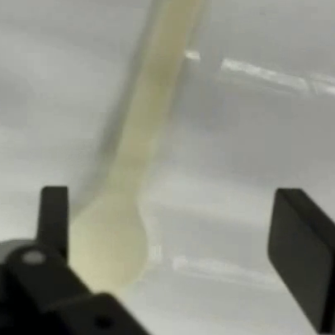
**Taking the spot at pixel x=5, y=160 as the closer one, how much farther is the spot at pixel x=148, y=252?**
4.3 cm

**What's the distance to the white spoon at x=156, y=91 from the camera position?**
19.7 cm

**the depth at the spot at pixel x=289, y=93?**
20.6 cm

**I'd like to know the distance between the white spoon at x=156, y=91 and the spot at pixel x=277, y=106.**
4.1 cm

**The spot at pixel x=264, y=297 to the spot at pixel x=289, y=93, how far?**
11.0 cm

**In this photo, does the spot at pixel x=264, y=297 lie less than 60 cm from the point the shot was taken from? Yes or no?**
Yes

**How far away does the spot at pixel x=243, y=33 sit from the point where this was shot?**
18.8 cm

**Check: the spot at pixel x=27, y=187 nearer than 9 cm to camera? Yes or no?**
No

